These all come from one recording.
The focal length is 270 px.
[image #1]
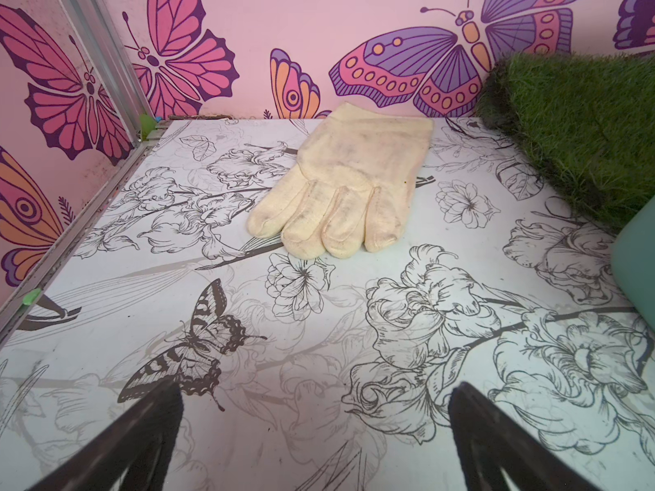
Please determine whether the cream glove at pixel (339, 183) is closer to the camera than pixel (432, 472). Nope.
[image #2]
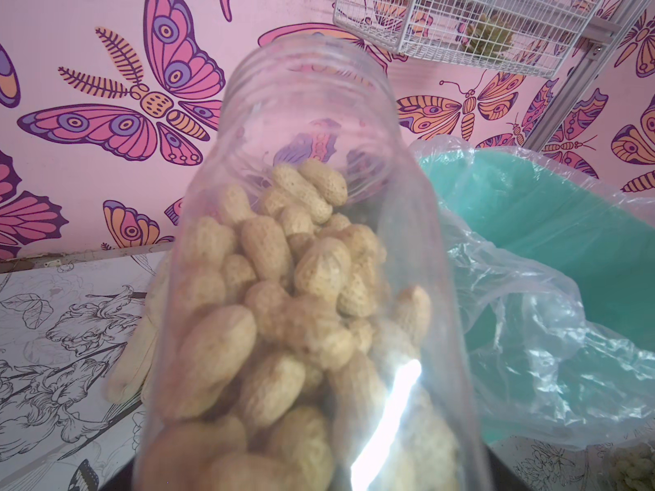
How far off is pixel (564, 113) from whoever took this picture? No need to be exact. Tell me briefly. Roughly 27 inches.
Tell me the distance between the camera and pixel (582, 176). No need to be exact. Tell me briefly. Looks like 12 inches.
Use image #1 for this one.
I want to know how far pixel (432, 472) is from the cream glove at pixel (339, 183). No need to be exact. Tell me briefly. Straight line: 9 inches.
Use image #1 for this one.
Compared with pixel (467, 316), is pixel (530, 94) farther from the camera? Yep.
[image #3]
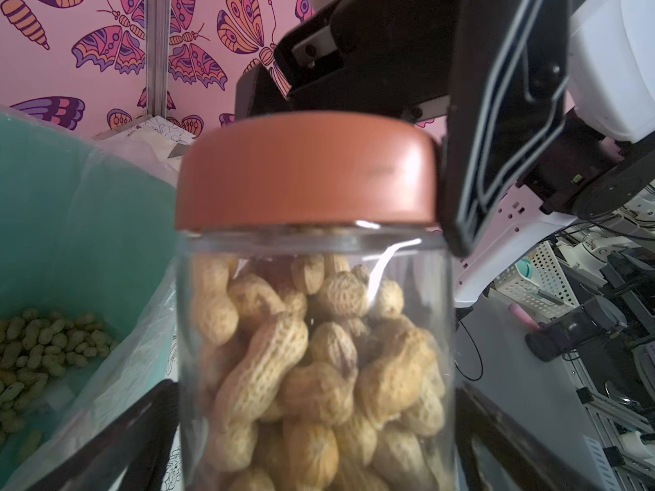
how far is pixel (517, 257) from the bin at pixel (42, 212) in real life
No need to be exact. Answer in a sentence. It comes to 21 inches.
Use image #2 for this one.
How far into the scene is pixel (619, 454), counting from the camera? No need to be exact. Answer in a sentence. The depth is 14 inches.
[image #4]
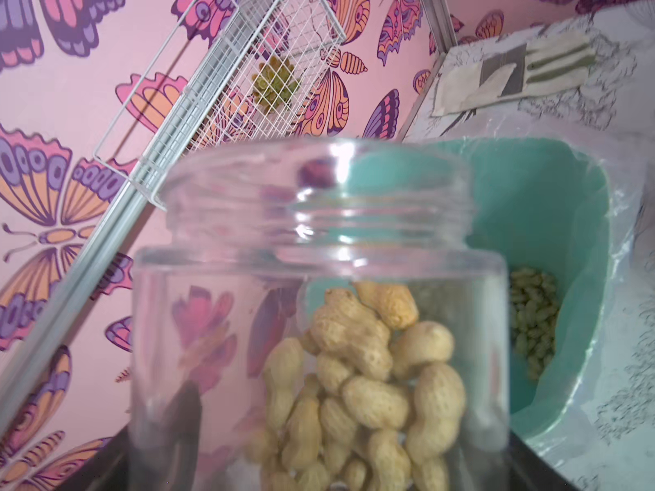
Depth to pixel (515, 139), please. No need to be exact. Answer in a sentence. It's roughly 8 inches from the lens.
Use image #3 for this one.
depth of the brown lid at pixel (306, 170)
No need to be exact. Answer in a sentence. It's about 2 inches away.
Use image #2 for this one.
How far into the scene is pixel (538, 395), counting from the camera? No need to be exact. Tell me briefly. Depth: 6 inches.
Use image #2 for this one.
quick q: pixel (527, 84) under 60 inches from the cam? Yep.
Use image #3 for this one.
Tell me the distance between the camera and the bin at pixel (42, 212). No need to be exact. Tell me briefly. Estimated at 9 inches.
